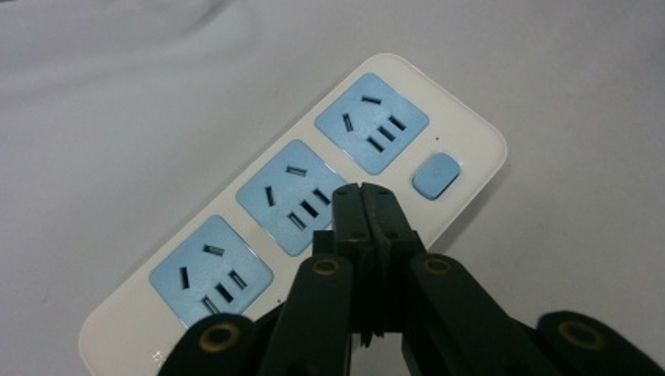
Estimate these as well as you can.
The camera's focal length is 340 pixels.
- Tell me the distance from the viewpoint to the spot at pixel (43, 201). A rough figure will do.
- Approximately 165 millimetres.
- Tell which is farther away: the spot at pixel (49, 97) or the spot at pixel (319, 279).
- It's the spot at pixel (49, 97).
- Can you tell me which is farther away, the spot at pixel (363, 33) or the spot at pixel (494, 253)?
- The spot at pixel (363, 33), by depth.
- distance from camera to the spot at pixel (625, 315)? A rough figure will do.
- The depth is 139 millimetres.
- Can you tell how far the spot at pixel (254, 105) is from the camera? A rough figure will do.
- Maybe 176 millimetres.
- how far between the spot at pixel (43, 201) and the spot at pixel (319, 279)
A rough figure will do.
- Around 174 millimetres, point to point.
